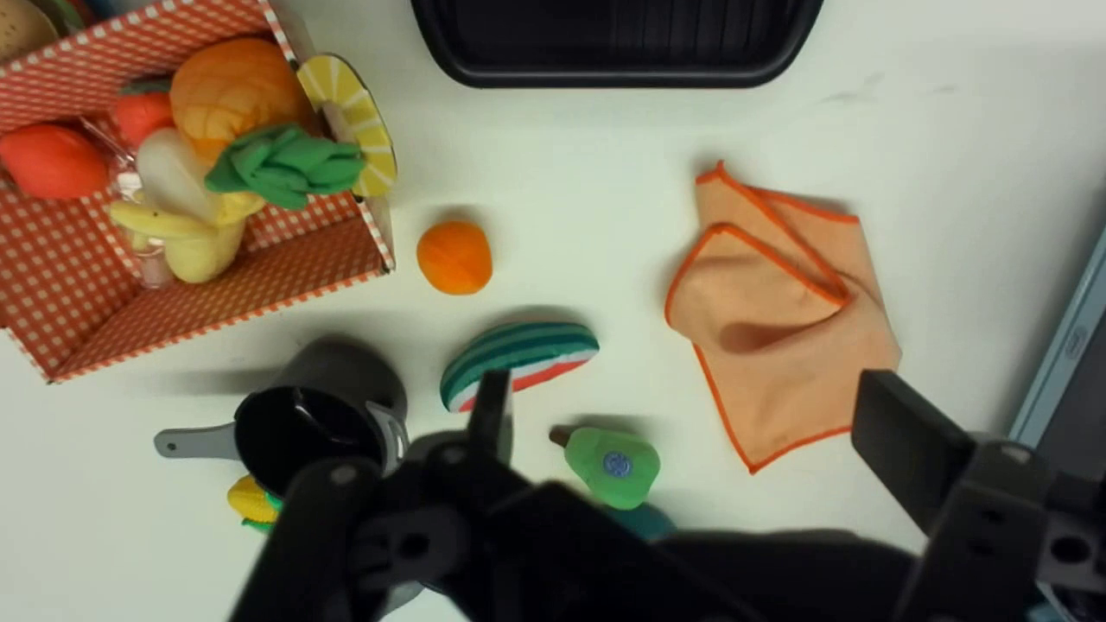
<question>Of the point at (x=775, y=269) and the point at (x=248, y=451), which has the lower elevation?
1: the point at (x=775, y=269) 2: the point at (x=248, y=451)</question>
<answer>1</answer>
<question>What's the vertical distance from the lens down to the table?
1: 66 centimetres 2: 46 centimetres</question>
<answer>2</answer>
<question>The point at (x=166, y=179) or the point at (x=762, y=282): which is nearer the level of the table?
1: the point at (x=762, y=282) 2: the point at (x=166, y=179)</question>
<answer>1</answer>
